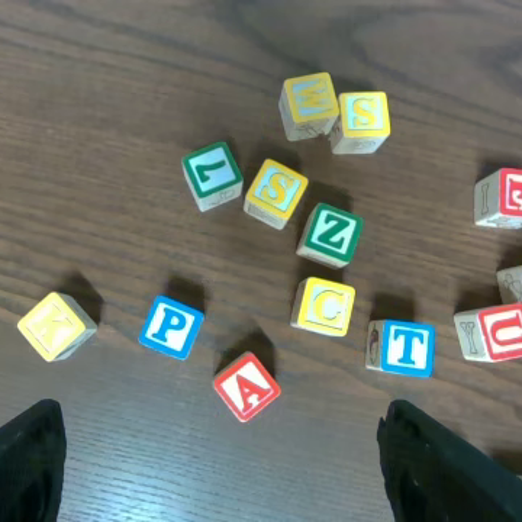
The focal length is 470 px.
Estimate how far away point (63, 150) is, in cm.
32.6
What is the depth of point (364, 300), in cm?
31.0
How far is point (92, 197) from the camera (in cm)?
32.1
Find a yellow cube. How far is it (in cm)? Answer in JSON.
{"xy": [277, 189], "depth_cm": 29.0}
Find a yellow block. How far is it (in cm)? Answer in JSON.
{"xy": [309, 94], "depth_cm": 29.9}
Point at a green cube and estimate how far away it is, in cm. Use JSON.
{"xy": [328, 241], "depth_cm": 28.5}
